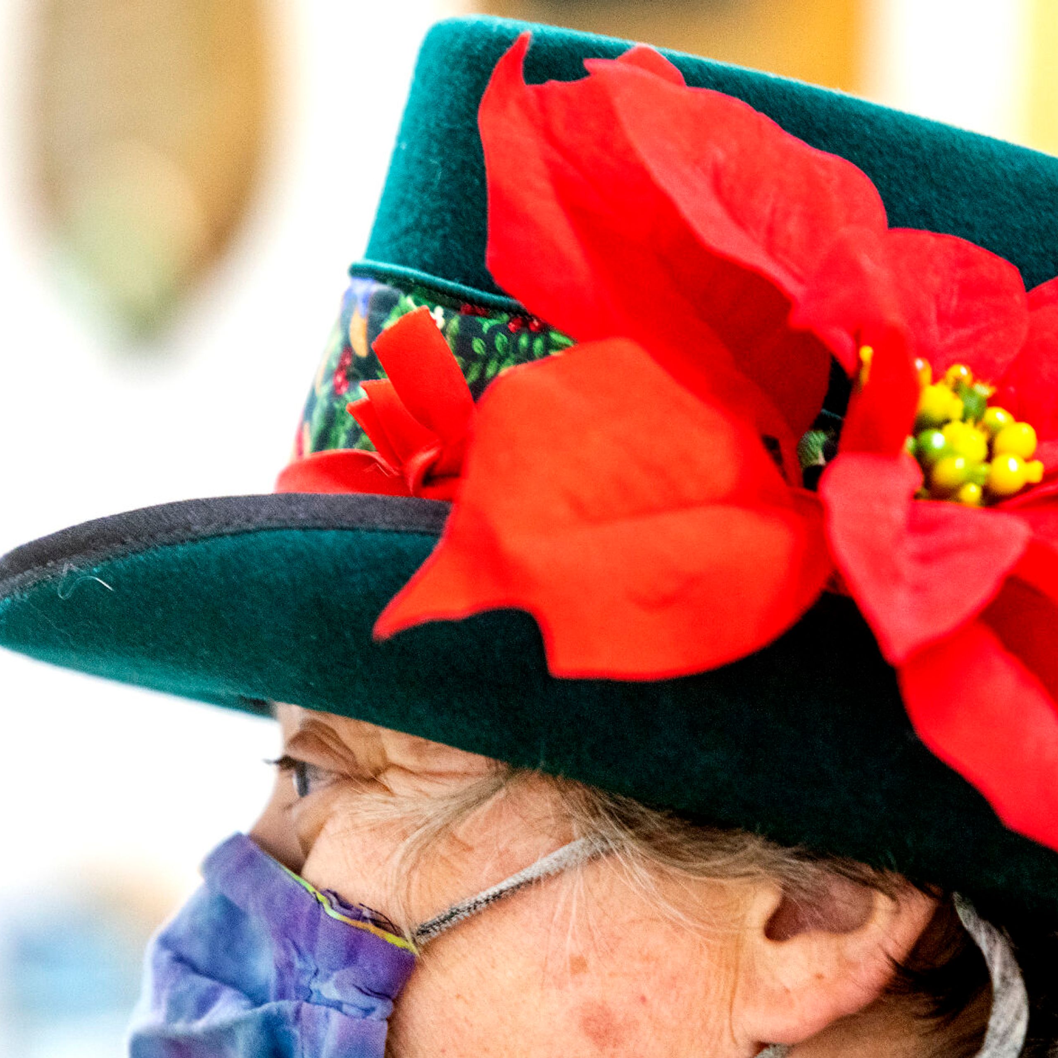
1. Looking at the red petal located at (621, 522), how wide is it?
Measured across, the red petal located at (621, 522) comes to 5.7 centimeters.
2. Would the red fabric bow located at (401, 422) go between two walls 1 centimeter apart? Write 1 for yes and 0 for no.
0
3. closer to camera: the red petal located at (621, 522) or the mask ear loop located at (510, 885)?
Between the red petal located at (621, 522) and the mask ear loop located at (510, 885), the one that comes first in depth is the red petal.
